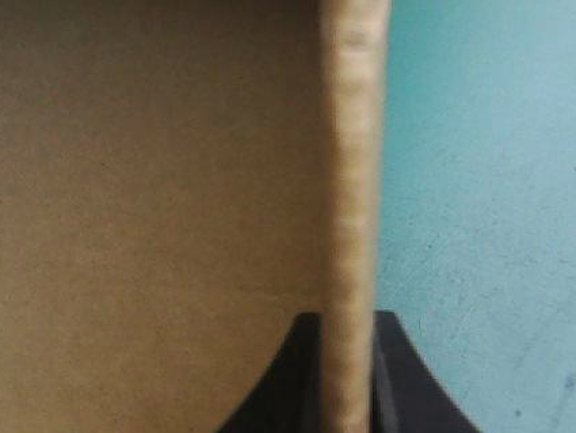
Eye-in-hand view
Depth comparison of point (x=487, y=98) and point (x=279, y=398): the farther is point (x=487, y=98).
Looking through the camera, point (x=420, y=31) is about 528mm away.
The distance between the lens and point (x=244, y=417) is 86mm.
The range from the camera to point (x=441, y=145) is 486mm.
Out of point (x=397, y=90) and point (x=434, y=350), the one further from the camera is point (x=397, y=90).
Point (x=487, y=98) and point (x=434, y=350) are 195mm apart.
